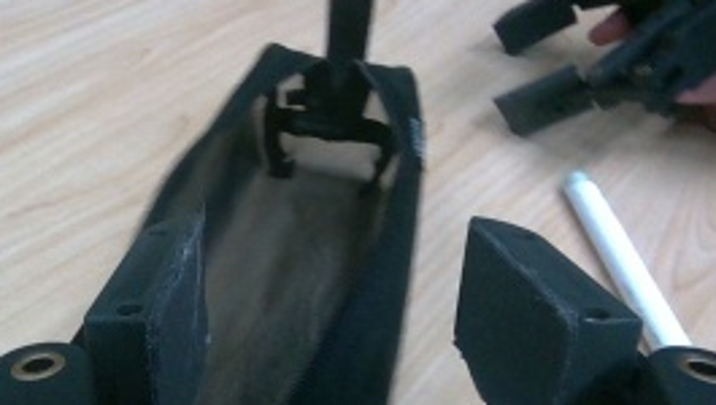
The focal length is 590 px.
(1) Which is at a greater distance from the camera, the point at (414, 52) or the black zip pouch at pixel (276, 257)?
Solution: point at (414, 52)
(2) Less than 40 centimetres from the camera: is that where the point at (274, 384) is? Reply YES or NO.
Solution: YES
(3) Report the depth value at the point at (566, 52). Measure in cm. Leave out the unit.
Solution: 38
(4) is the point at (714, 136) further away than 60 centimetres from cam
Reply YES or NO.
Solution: NO
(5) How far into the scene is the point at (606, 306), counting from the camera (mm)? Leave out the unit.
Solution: 79
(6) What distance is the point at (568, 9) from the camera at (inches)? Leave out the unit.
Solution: 14
